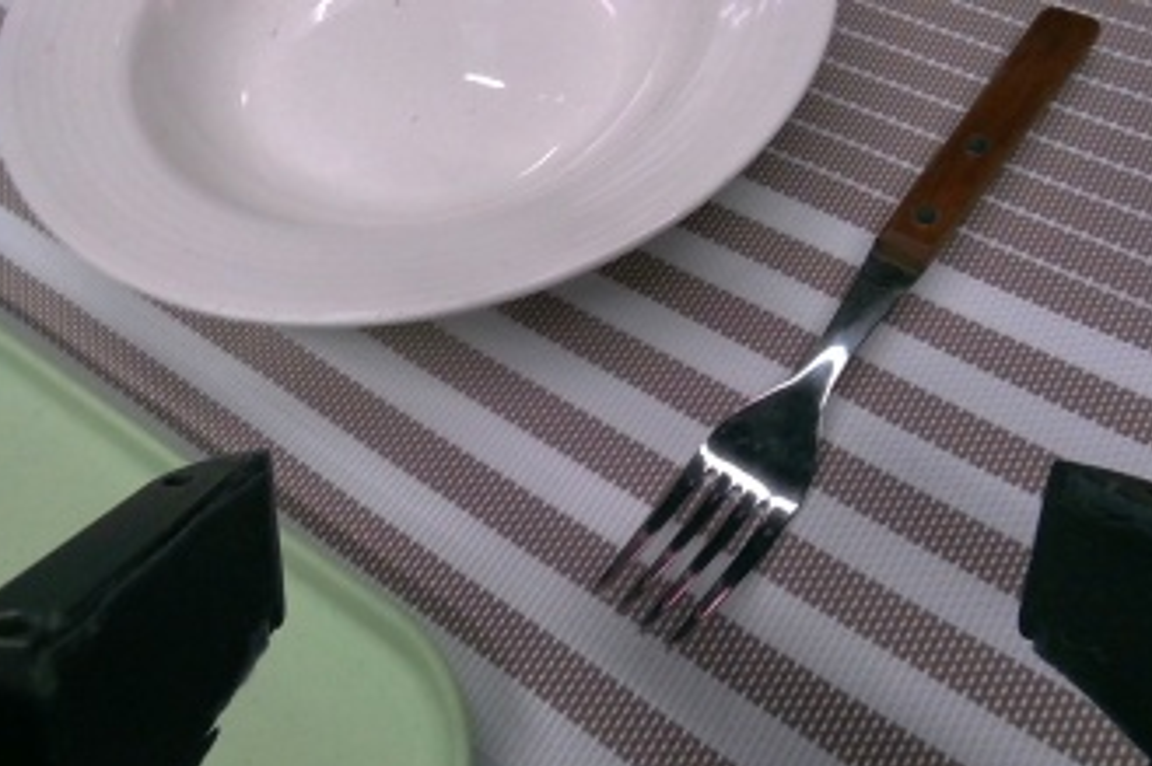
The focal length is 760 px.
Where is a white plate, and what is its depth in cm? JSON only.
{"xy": [313, 162], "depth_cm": 20.3}
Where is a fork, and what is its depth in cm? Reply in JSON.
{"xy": [730, 501], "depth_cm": 16.0}
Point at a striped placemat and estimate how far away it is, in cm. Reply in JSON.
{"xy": [859, 711], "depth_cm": 14.2}
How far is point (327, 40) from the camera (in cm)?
22.4
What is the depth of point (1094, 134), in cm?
19.4
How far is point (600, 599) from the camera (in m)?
0.155
